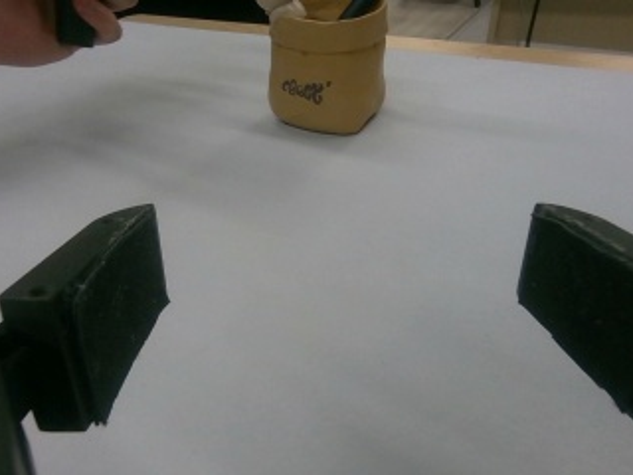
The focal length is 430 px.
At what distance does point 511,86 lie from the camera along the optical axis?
345 millimetres

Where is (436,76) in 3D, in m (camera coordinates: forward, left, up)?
(0.374, -0.104, 0.141)

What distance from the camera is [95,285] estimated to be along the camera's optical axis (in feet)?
0.231

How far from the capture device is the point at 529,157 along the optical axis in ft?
0.874

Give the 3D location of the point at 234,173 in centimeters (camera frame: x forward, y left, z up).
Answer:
(28.2, 5.4, 4.2)

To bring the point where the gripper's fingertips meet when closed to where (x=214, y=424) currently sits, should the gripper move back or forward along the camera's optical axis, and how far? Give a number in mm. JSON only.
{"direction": "forward", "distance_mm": 42}

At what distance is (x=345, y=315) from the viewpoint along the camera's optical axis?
0.186 meters

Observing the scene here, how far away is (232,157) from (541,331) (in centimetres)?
21.5

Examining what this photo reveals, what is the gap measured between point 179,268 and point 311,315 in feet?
0.251

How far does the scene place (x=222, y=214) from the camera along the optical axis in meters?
0.248

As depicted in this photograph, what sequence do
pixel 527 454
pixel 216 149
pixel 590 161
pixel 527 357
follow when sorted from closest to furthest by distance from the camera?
pixel 527 454, pixel 527 357, pixel 590 161, pixel 216 149

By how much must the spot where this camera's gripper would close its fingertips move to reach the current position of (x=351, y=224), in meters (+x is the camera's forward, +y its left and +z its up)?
(0.120, -0.011, 0.013)

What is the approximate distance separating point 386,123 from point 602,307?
25.6cm

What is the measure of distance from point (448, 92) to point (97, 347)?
339 millimetres

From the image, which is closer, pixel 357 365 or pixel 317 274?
pixel 357 365

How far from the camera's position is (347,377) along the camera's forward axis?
0.539 ft

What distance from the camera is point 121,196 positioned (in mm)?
271

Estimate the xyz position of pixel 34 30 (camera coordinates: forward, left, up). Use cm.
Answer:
(29.6, 19.7, 14.5)

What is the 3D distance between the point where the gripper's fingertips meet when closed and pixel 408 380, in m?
0.073

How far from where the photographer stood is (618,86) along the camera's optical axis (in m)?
0.331

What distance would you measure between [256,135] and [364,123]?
0.263ft

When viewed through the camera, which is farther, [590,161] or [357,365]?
[590,161]

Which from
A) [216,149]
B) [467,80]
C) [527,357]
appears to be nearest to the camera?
[527,357]

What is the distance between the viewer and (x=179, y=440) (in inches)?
5.95

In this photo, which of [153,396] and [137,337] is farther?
[153,396]

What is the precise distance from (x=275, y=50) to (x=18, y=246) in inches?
7.88

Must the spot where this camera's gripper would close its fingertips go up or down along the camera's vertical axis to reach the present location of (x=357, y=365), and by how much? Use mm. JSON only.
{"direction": "down", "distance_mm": 43}
